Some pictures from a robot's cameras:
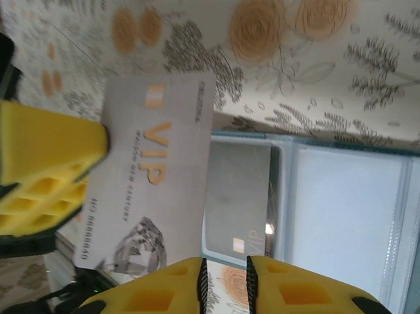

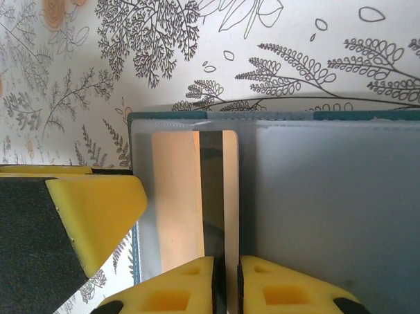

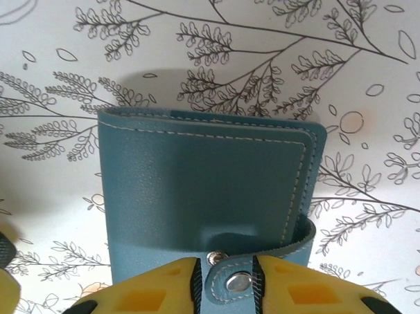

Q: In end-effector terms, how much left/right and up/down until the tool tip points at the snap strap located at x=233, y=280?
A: 2 mm right, then 7 mm down
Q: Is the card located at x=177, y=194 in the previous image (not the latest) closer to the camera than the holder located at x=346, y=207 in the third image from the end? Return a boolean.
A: true
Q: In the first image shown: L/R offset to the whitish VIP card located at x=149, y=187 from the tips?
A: 32 mm left
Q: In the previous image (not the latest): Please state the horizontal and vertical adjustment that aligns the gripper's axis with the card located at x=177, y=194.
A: 21 mm left, then 11 mm up
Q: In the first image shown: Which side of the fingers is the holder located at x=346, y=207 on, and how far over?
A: 65 mm right
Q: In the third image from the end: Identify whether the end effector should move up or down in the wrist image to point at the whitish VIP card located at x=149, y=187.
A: up
